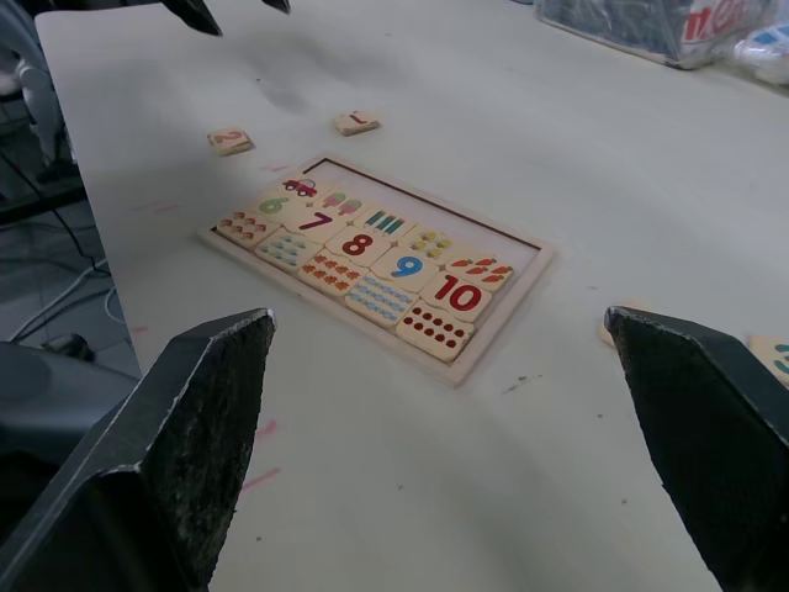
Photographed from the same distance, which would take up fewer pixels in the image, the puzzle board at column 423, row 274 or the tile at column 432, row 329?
The tile

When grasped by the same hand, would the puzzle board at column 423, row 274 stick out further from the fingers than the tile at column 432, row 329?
Yes

